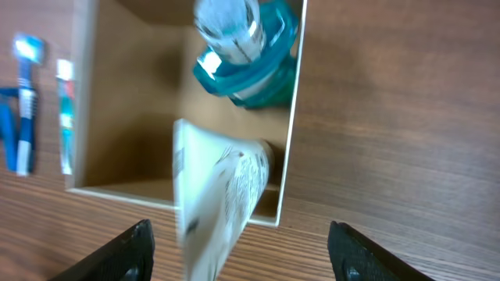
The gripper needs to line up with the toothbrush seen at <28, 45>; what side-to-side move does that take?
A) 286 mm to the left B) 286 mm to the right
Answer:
A
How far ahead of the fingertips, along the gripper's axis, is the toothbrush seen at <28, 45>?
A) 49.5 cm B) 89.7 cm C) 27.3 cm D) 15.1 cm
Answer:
C
